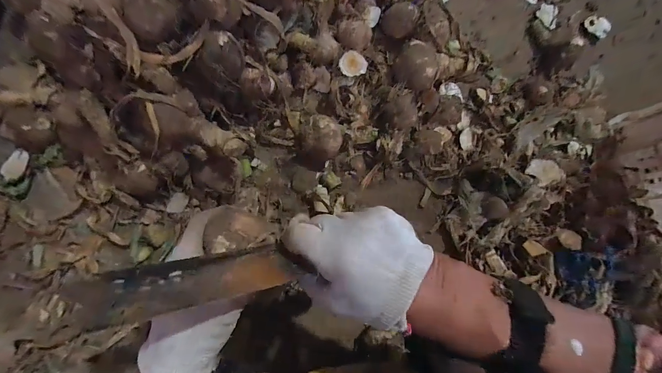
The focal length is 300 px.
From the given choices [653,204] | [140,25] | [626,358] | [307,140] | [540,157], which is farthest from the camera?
[653,204]

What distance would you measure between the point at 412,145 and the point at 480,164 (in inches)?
4.12

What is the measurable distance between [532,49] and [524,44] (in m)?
0.015

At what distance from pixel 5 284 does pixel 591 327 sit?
0.626 metres

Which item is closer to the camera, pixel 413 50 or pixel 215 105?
pixel 215 105

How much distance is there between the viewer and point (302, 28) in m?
0.403

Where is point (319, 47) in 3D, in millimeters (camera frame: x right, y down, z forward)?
(-16, -196, 419)

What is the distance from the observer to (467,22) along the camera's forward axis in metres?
0.506

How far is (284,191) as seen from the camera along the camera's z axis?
438 mm

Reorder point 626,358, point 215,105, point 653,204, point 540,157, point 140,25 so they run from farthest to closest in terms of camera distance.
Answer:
point 653,204 > point 540,157 > point 215,105 > point 140,25 > point 626,358

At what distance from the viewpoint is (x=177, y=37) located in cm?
30.6

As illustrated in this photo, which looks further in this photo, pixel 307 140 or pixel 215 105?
pixel 307 140

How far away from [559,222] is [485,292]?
1.021ft

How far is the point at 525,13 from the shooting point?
0.497 meters

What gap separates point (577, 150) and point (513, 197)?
0.153 meters

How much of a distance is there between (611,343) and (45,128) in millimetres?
598

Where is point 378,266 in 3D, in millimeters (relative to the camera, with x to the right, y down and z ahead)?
(30, 49, 185)

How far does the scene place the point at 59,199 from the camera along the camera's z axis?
1.316 ft

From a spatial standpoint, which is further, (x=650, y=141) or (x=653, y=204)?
(x=653, y=204)

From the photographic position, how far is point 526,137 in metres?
0.455

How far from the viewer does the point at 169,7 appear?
0.966 ft

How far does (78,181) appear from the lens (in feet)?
1.309

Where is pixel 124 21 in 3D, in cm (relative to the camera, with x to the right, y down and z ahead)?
(-20.5, -16.4, 29.7)
